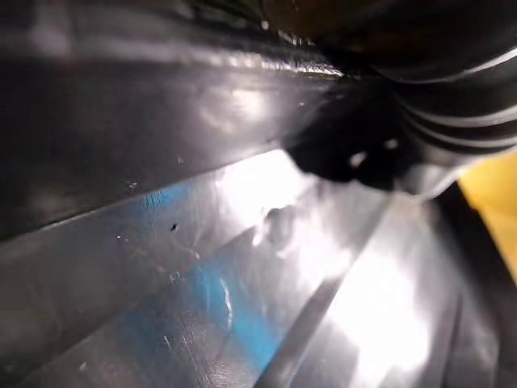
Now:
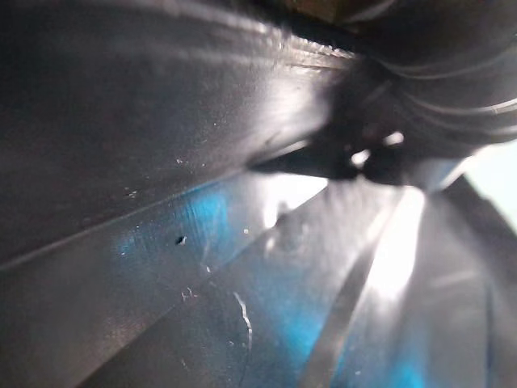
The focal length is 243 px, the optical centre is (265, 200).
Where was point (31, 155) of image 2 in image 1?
on the gripper
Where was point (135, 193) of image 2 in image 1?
on the gripper
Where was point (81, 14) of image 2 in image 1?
on the gripper
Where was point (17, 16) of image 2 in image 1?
on the gripper
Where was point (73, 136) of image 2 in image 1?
on the gripper
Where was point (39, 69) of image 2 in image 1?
on the gripper
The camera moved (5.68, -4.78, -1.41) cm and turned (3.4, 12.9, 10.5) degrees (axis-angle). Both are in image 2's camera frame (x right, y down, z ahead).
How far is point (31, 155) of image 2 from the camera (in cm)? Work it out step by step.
Match in image 1: it moves with the camera, so can't triangulate
Estimated depth: about 3.3 cm
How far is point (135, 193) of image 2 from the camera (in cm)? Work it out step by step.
Match in image 1: it moves with the camera, so can't triangulate
Estimated depth: about 5.8 cm
